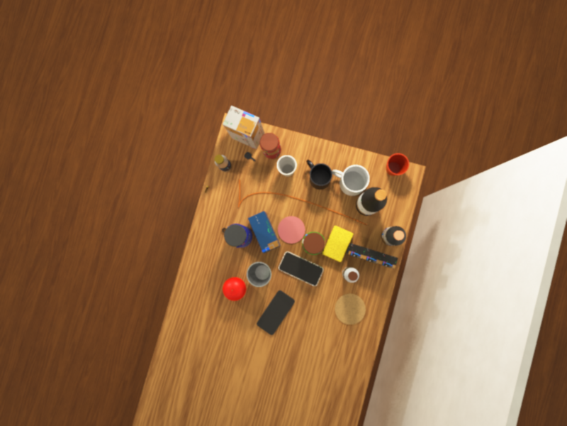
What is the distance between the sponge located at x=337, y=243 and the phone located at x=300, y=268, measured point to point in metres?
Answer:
0.15 metres
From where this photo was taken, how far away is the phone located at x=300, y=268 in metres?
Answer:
1.52 metres
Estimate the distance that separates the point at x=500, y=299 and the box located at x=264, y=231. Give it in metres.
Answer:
0.73 metres
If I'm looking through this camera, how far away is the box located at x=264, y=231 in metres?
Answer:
1.47 metres
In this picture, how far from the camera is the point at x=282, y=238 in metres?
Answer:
1.53 metres
